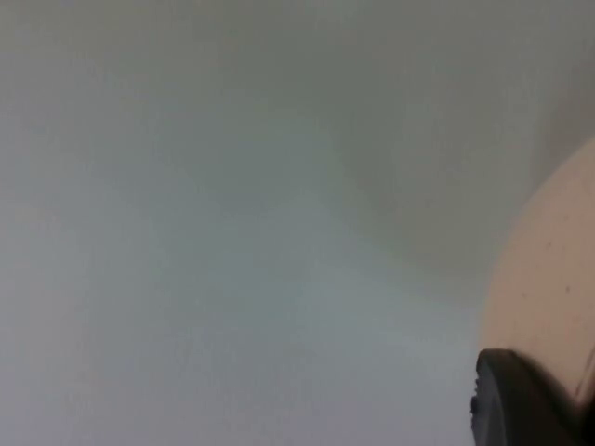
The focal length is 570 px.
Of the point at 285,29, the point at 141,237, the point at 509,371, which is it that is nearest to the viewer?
the point at 509,371

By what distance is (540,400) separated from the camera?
95mm

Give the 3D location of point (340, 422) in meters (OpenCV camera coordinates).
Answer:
(0.018, 0.086, 0.259)

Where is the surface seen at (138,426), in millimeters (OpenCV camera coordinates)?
(-72, 86, 256)

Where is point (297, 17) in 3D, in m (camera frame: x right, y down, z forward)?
(-0.002, -0.080, 0.211)

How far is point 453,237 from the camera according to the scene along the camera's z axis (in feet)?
0.776

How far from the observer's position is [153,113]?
0.219 meters

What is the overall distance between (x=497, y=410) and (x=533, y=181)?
153 mm

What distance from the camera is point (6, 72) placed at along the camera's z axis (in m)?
0.213

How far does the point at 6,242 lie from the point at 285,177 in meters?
0.115

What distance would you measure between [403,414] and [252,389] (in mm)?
69

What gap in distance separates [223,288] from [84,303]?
58mm

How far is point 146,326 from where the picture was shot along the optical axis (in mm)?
243

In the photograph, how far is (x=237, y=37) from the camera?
0.213 metres

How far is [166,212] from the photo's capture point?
23.0cm

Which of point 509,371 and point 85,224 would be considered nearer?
point 509,371

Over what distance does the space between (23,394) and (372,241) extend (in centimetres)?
16.5

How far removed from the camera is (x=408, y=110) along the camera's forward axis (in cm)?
22.2

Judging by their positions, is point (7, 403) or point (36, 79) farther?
point (7, 403)

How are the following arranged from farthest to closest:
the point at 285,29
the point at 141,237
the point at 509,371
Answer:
the point at 141,237
the point at 285,29
the point at 509,371

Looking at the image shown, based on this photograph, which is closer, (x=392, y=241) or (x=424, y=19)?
(x=424, y=19)

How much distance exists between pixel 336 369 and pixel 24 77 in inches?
6.74

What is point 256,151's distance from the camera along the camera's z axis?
0.737ft
